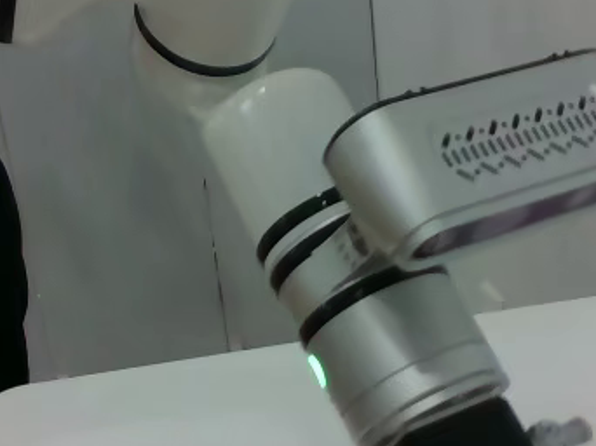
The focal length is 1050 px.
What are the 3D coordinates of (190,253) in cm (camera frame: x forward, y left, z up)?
(194.3, 19.8, -5.6)

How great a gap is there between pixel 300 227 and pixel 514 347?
371mm

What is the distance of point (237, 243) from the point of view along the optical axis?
1948 mm

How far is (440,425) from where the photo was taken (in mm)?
347

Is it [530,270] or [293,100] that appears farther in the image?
[530,270]

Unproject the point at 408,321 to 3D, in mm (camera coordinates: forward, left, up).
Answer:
(358, -38, -34)

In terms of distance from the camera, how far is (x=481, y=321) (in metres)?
0.75

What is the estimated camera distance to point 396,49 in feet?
6.44

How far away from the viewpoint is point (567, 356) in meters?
0.70

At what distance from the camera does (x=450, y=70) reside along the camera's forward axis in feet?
5.68

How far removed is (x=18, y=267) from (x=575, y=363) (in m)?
0.87

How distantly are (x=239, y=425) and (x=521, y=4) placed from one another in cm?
97.4

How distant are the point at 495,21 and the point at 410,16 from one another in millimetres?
343

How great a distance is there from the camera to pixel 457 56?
169.9 centimetres

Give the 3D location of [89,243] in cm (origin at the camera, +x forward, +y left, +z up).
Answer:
(192.2, 38.1, -3.7)

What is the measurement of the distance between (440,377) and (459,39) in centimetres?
138.9

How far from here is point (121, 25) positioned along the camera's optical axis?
1814mm

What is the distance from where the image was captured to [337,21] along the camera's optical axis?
6.606ft

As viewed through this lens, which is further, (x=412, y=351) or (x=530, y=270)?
(x=530, y=270)

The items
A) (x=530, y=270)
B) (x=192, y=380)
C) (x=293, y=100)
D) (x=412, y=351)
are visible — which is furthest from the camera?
(x=530, y=270)

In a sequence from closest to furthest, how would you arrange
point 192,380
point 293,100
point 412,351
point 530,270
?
point 412,351
point 293,100
point 192,380
point 530,270

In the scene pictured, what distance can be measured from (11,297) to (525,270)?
29.23 inches
